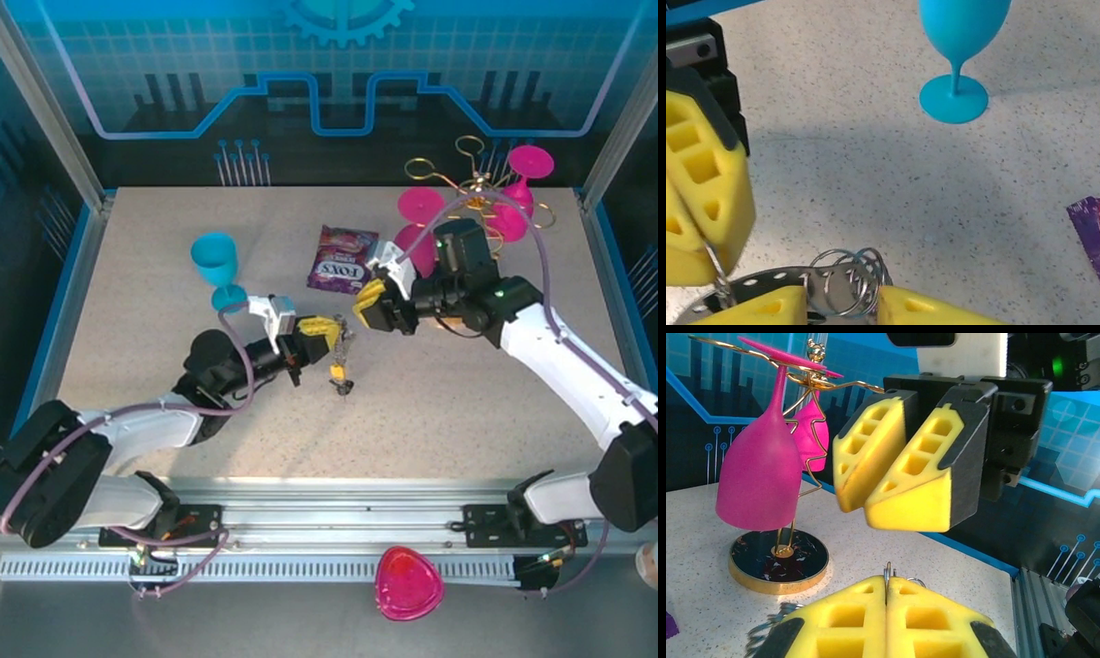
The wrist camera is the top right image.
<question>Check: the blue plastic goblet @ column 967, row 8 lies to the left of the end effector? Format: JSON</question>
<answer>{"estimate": false}</answer>
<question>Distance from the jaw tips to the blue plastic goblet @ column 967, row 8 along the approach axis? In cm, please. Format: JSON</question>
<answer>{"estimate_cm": 26.9}</answer>
